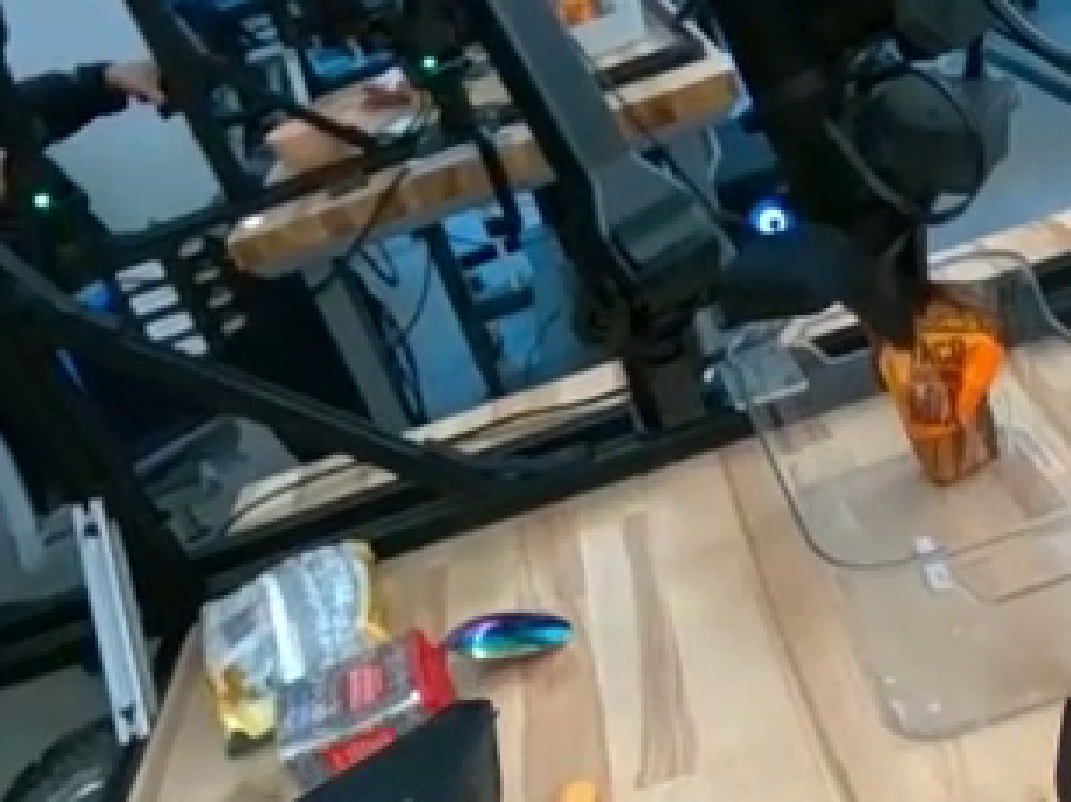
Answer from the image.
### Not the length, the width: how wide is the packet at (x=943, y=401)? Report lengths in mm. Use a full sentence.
For the packet at (x=943, y=401), the width is 62 millimetres.

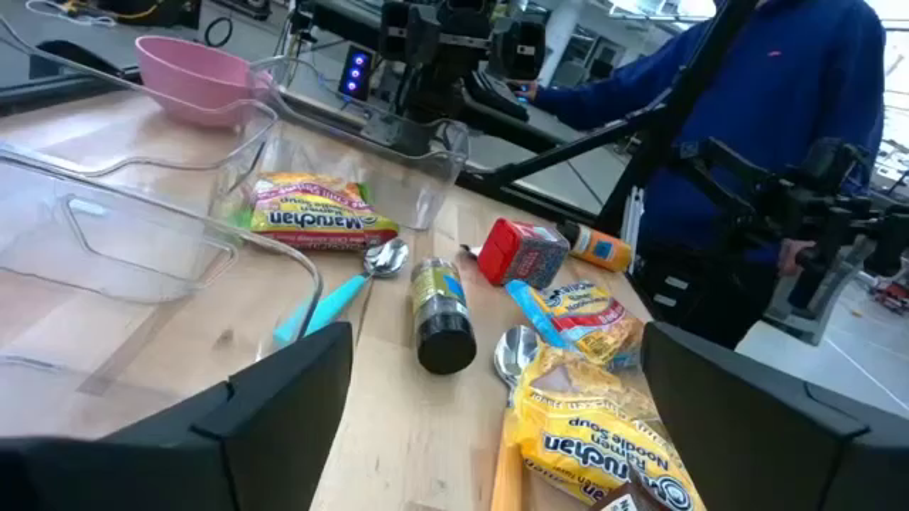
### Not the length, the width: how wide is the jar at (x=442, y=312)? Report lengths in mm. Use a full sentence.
For the jar at (x=442, y=312), the width is 41 millimetres.

